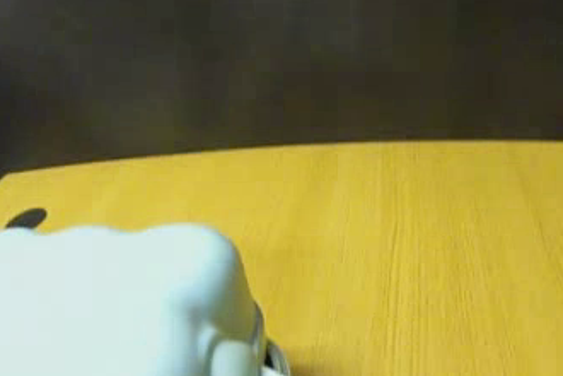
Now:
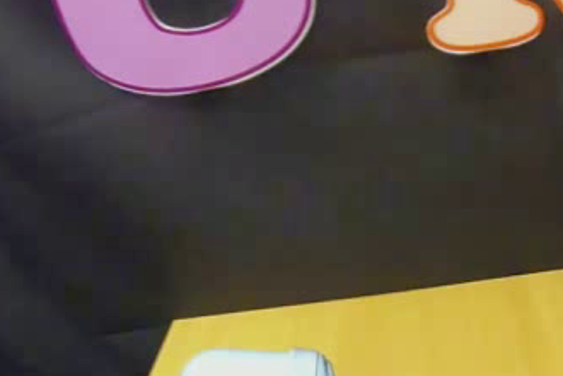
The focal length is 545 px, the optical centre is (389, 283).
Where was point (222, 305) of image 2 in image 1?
[43, 161]
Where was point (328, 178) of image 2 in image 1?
[131, 27]
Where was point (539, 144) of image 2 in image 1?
out of view
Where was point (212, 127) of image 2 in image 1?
out of view
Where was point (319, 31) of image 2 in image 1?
out of view
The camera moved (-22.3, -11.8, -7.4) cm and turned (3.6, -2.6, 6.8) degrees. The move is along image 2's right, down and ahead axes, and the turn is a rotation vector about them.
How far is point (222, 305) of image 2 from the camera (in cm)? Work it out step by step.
In image 1: (43, 161)
Lens distortion: too large to triangulate
Depth ≈ 71.6 cm
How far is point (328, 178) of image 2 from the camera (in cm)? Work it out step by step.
In image 1: (131, 27)
Lens distortion: too large to triangulate
Depth ≈ 58.8 cm
